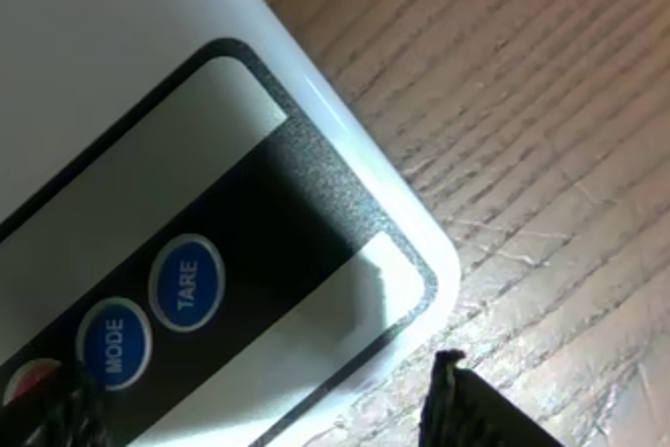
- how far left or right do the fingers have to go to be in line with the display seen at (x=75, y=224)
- Left by 0.026 meters.
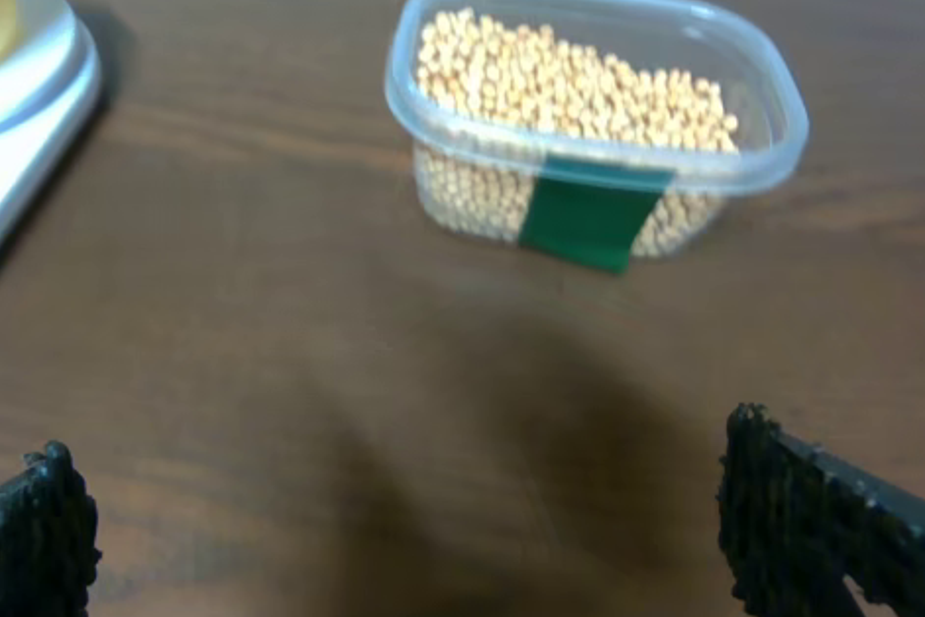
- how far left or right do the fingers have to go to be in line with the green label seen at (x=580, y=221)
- Right by 0.077 meters.
